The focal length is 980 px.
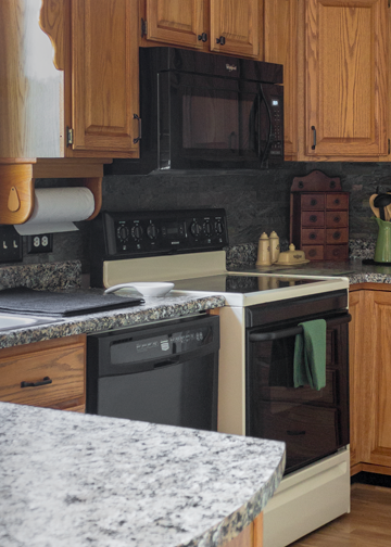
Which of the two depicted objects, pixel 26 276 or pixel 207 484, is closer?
pixel 207 484

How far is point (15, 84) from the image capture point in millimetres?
3191

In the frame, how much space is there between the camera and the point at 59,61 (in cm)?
305

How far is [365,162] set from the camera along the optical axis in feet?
15.3

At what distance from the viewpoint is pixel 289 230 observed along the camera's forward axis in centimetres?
463

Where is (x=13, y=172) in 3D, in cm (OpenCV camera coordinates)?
(-58, -33, 320)

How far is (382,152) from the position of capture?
425cm

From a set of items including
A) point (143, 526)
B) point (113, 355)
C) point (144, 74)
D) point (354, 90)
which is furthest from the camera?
point (354, 90)

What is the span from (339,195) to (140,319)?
6.14ft

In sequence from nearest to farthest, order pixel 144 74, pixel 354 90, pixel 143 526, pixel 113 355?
pixel 143 526
pixel 113 355
pixel 144 74
pixel 354 90

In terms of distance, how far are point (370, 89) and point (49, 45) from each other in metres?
1.68

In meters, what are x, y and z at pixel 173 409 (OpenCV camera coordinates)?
(-0.07, 0.42, 3.07)

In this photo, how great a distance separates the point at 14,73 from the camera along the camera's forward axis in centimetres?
319

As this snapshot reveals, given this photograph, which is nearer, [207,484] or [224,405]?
[207,484]

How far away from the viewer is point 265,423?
11.0ft

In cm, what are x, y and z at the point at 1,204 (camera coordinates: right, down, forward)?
(-63, -23, 323)

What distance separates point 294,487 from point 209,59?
5.13 feet

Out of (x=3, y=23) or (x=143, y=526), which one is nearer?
(x=143, y=526)

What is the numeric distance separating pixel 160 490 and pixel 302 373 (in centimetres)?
241

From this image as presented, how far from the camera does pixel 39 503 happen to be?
1085 mm

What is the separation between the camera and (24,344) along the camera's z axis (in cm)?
256

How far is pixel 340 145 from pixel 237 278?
2.94ft

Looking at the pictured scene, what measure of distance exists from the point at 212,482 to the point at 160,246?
8.42 ft
